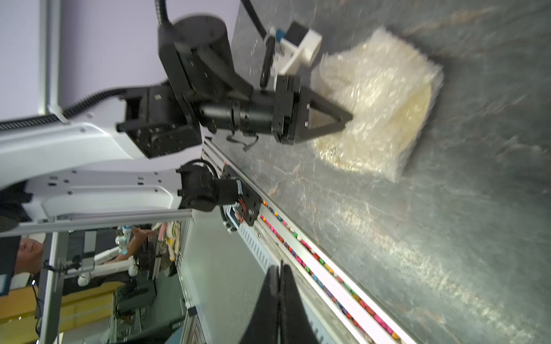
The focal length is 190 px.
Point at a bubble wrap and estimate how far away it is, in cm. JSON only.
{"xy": [381, 79], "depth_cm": 21.1}
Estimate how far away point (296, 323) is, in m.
0.062
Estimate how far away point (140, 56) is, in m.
0.511
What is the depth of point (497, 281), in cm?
15.8
